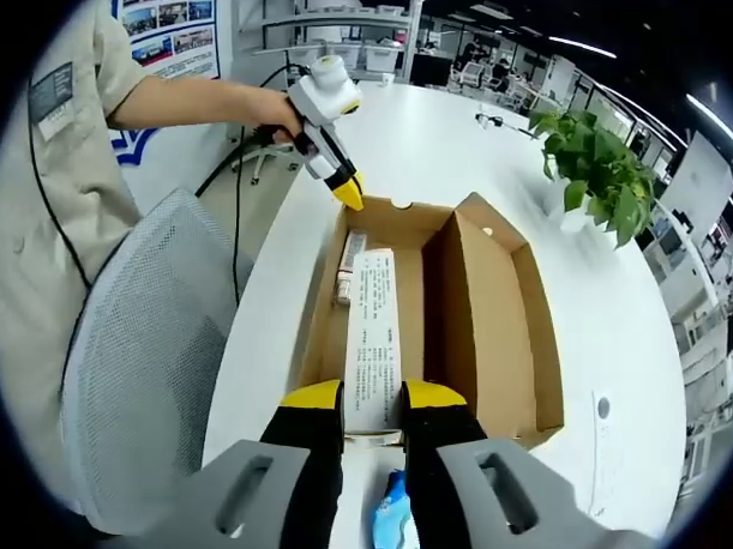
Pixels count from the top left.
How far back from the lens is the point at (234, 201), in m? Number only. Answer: 1.599
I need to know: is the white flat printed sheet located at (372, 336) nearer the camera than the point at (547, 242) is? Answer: yes
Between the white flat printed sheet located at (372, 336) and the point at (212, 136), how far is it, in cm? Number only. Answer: 217.8
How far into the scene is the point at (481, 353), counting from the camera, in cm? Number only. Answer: 21.7
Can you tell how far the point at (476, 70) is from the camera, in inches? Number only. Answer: 134.1
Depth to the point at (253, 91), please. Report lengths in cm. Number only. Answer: 22.0
